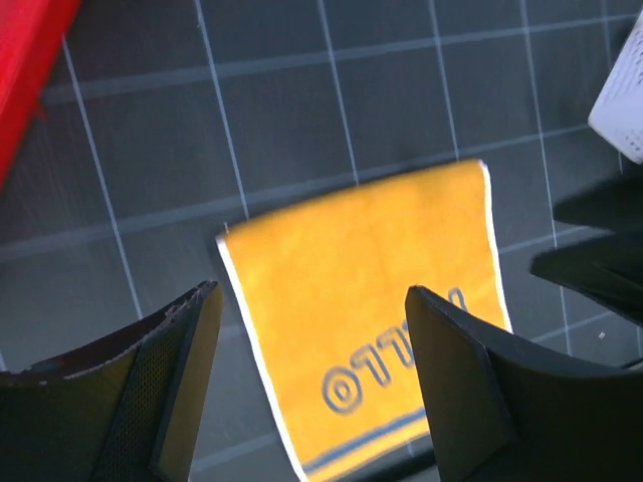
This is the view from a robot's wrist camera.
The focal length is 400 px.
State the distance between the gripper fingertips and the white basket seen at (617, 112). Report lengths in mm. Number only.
414
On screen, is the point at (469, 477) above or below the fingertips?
below
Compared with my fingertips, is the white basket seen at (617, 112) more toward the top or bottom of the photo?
top
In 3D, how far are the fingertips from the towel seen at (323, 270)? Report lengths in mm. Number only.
201
